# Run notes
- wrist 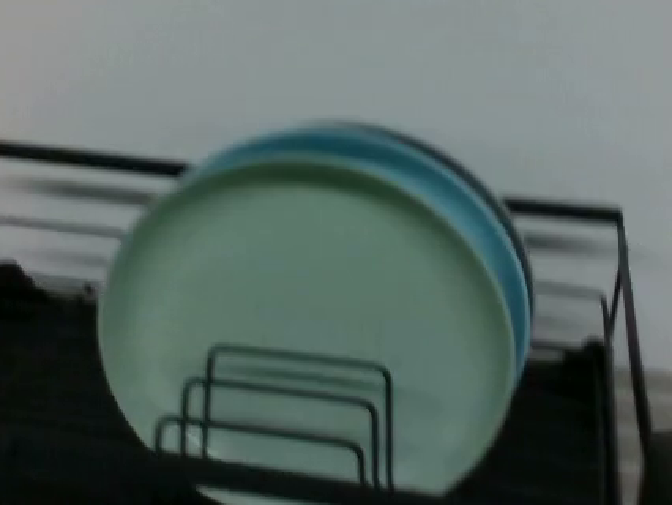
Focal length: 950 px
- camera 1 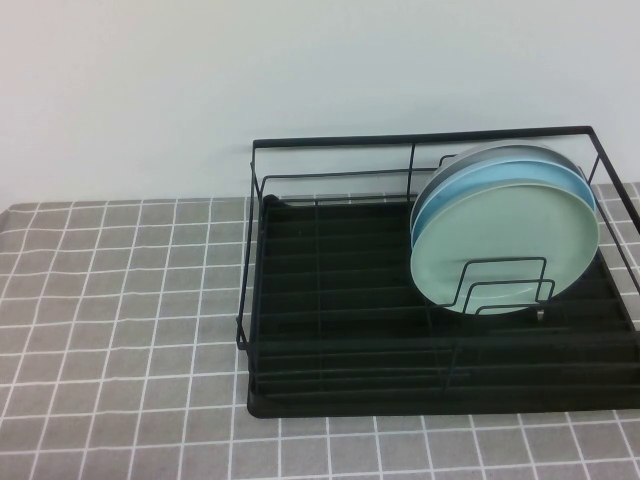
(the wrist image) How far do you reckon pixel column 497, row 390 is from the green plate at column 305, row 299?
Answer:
3.6 inches
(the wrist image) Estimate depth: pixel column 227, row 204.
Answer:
Around 16.2 inches.
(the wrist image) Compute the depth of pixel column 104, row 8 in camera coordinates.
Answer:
It's roughly 22.1 inches from the lens.
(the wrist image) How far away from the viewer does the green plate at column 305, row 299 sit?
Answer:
Roughly 16.7 inches.
